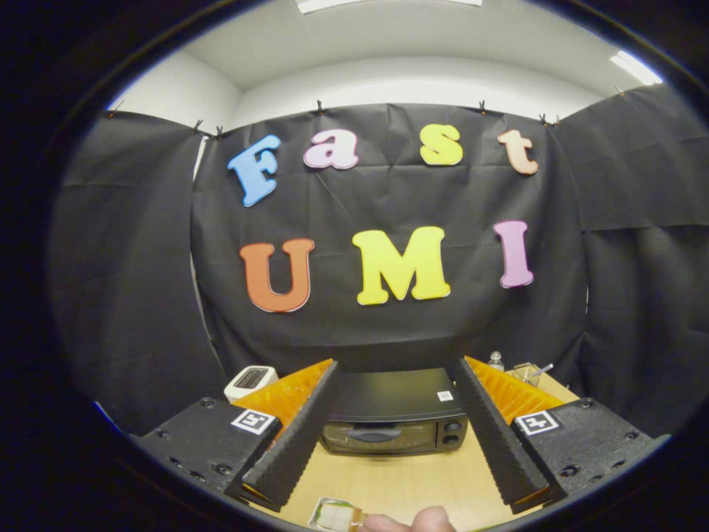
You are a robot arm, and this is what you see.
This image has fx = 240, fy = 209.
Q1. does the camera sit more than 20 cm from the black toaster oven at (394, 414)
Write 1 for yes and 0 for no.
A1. 1

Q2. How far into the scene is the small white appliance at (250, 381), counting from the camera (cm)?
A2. 59.9 cm

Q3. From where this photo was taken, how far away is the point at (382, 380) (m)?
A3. 0.550 m

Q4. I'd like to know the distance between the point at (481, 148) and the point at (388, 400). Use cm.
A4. 112.9 cm

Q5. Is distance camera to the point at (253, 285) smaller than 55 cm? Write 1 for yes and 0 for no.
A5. 0

